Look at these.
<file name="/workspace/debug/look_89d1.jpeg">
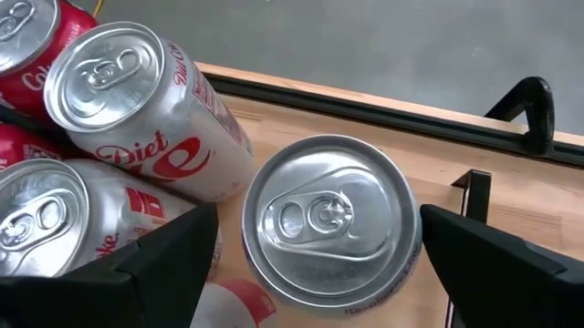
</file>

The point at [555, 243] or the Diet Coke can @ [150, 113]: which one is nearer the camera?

The Diet Coke can @ [150, 113]

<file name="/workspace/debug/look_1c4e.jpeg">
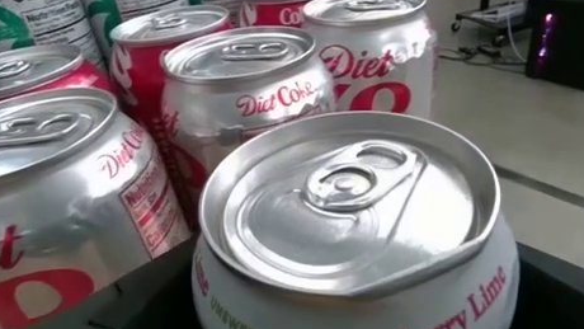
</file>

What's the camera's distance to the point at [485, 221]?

2.7 inches

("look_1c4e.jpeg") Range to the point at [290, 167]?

3.4 inches

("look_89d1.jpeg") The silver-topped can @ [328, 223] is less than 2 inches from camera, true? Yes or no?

No

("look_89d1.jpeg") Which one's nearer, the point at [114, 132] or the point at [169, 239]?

The point at [169, 239]

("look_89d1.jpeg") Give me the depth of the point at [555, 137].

13.3 inches

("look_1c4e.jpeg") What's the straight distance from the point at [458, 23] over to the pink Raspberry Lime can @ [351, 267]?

139.4 inches

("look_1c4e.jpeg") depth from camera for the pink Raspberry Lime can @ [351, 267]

2.6 inches

